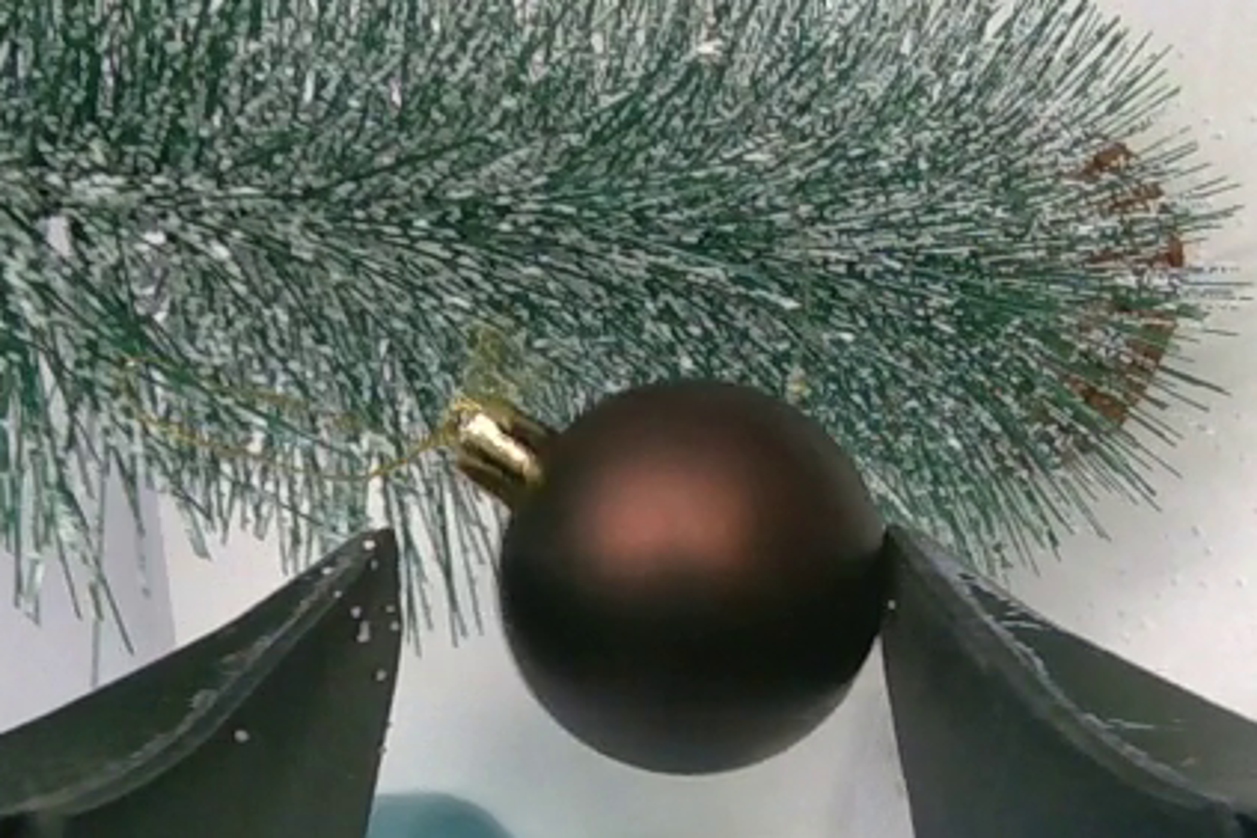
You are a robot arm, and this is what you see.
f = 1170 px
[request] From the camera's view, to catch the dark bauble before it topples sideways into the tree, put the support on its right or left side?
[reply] Left
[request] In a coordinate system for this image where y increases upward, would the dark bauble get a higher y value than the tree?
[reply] No
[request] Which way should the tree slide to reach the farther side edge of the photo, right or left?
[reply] Right
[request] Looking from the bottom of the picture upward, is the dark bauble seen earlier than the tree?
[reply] Yes
